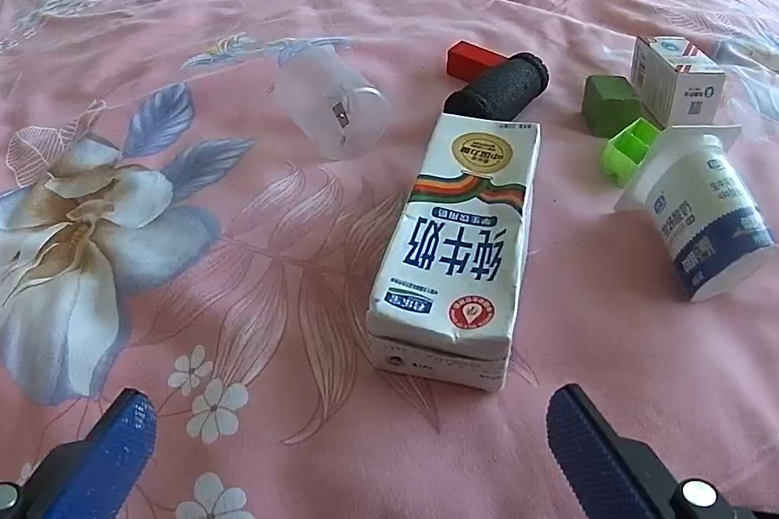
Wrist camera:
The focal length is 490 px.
For an observer opposite the camera and looking at it, does the red block near 468,61 appear to the right of the green toy brick near 610,104?
Yes

Looking at this photo, which side of the green toy brick near 610,104 holds the red block near 468,61, left or right?
Left

